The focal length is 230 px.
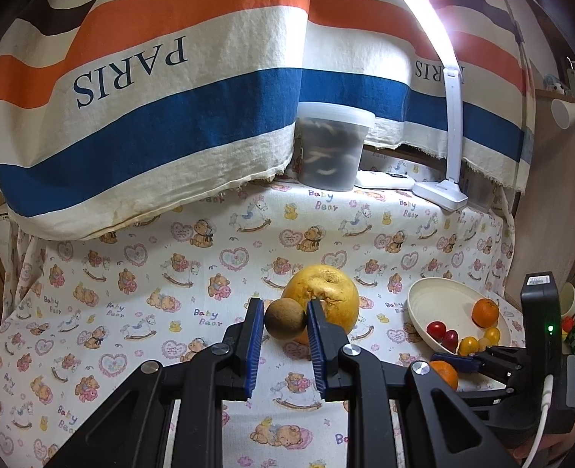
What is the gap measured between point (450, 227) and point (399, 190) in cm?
11.1

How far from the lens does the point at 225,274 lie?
0.287 metres

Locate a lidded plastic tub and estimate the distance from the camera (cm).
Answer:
(333, 147), 26.2 cm

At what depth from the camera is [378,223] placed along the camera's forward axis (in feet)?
0.964

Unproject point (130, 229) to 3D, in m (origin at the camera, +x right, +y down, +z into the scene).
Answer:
(-0.194, -0.008, 0.240)

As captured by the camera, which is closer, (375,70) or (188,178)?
(188,178)

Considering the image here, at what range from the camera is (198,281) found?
0.917 ft

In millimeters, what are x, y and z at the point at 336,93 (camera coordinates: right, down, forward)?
(73, -209, 297)

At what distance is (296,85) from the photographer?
0.213 m

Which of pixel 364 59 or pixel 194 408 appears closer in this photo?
pixel 194 408

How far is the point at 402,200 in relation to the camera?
11.71 inches

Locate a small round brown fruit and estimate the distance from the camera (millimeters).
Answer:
[285, 324], 110 millimeters

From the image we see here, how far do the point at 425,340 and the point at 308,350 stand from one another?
0.466 feet

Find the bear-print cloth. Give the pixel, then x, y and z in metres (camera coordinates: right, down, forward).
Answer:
(132, 295), at (-0.208, 0.081, 0.254)

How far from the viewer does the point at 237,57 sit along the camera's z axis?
6.64 inches

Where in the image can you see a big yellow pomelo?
[323, 295]

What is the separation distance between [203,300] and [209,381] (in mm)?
238

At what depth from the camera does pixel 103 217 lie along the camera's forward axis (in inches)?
6.96

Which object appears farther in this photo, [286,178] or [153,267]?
[286,178]

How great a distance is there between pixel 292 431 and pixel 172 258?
236 mm

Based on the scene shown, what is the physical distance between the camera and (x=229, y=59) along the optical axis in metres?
0.168
